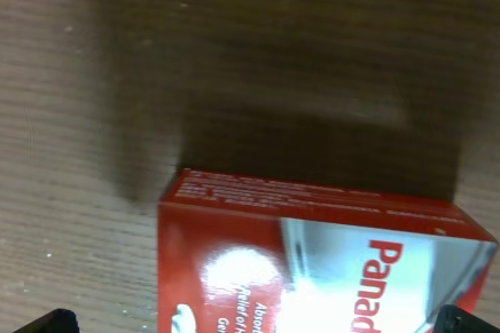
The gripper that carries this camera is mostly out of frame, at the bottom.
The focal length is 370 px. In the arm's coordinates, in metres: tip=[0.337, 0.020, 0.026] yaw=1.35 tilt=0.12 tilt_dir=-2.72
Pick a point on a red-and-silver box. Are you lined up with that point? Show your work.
Red-and-silver box: at (311, 272)
Where the gripper would land: (245, 312)
Offset right in the picture ~ 0.016 m
Offset up in the picture ~ 0.014 m
Picture right, in the arm's axes = (cos(yaw), sin(yaw)) = (cos(1.35), sin(1.35)) = (0.219, 0.976)
Picture up, in the arm's axes = (-sin(yaw), cos(yaw)) = (-0.976, 0.219)
Move = offset right * picture right + offset up * picture up = 0.016 * (0.219, 0.976) + 0.014 * (-0.976, 0.219) = (-0.010, 0.019) m
Target = tip + move = (0.337, 0.020) + (-0.010, 0.019) = (0.327, 0.039) m
Length of the move = sqrt((-0.010)**2 + 0.019**2) = 0.021 m
Lined up (within 0.02 m)? 0.021 >= 0.02, so no
